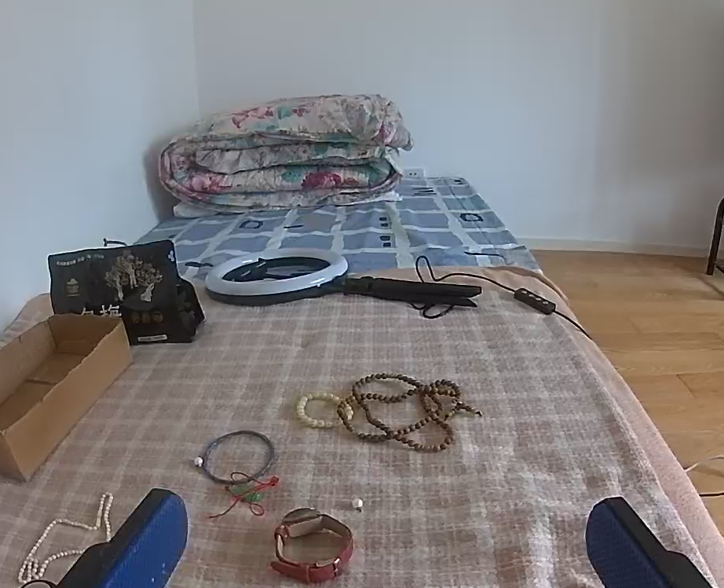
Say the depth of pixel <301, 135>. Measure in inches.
About 52.1 inches
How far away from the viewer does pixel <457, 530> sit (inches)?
About 13.3 inches
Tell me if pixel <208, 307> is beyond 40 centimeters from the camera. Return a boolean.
True
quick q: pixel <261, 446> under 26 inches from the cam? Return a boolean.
True
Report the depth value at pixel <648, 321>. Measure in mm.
About 1340 millimeters
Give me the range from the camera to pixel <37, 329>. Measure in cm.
About 60.1 centimeters
